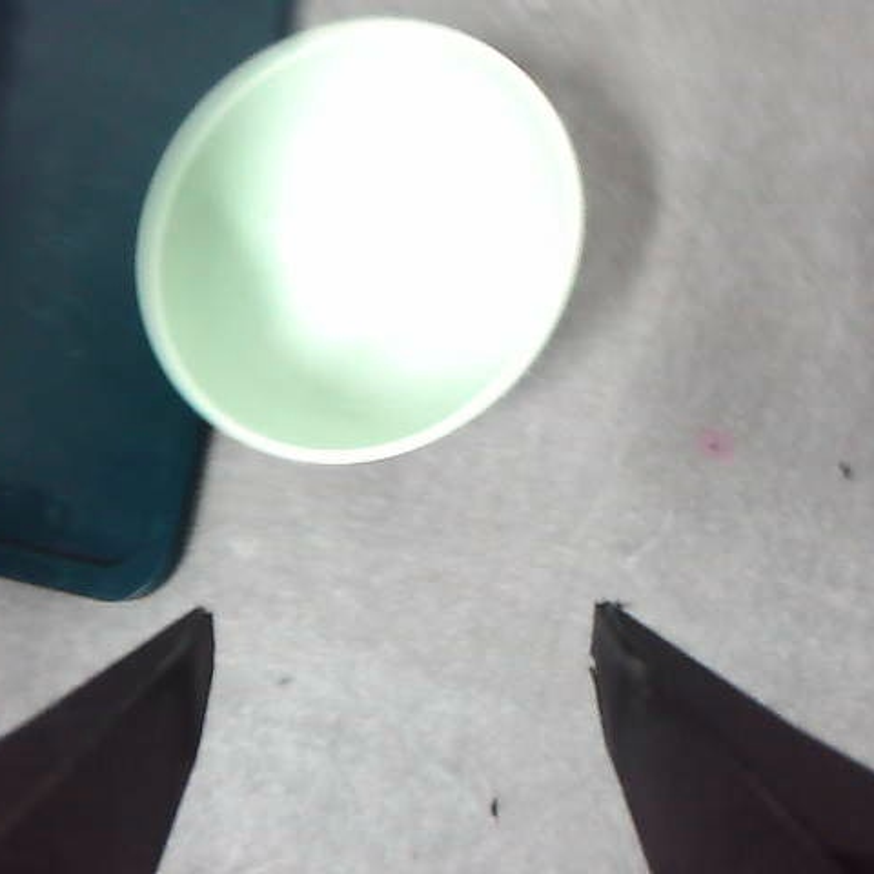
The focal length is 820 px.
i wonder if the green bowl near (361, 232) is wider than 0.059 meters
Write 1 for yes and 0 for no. 1
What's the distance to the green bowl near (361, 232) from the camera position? approx. 30.7 centimeters
